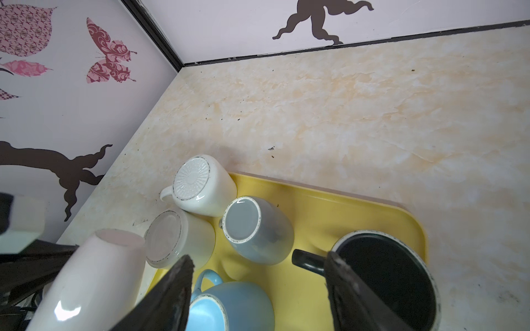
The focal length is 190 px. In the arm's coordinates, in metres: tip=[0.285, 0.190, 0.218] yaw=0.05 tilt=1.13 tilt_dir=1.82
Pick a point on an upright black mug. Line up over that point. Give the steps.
Upright black mug: at (387, 272)
Where the gripper would land: (316, 289)
Offset right in the image: about 0.072 m
Offset up in the image: about 0.006 m
Image right, in the arm's axes = (cos(yaw), sin(yaw)) = (cos(0.05), sin(0.05)) = (0.999, 0.050)
Image up, in the arm's axes = (-sin(yaw), cos(yaw)) = (-0.050, 0.999)
Move = offset right * image right + offset up * image up = 0.072 * (0.999, 0.050) + 0.006 * (-0.050, 0.999) = (0.072, 0.010) m
Target = tip + move = (0.285, 0.190) + (0.072, 0.010) = (0.357, 0.200) m
Distance to move = sqrt(0.072^2 + 0.010^2) = 0.073 m
Already lined up (within 0.02 m)? 0.073 >= 0.02, so no
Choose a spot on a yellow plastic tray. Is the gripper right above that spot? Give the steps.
Yellow plastic tray: at (330, 206)
Where the gripper would land: (316, 289)
Offset right in the image: about 0.038 m
Offset up in the image: about 0.100 m
Image right, in the arm's axes = (cos(yaw), sin(yaw)) = (cos(0.05), sin(0.05)) = (0.999, 0.050)
Image up, in the arm's axes = (-sin(yaw), cos(yaw)) = (-0.050, 0.999)
Move = offset right * image right + offset up * image up = 0.038 * (0.999, 0.050) + 0.100 * (-0.050, 0.999) = (0.033, 0.102) m
Target = tip + move = (0.285, 0.190) + (0.033, 0.102) = (0.318, 0.292) m
Distance to move = sqrt(0.033^2 + 0.102^2) = 0.107 m
Lined up (within 0.02 m)? 0.107 >= 0.02, so no
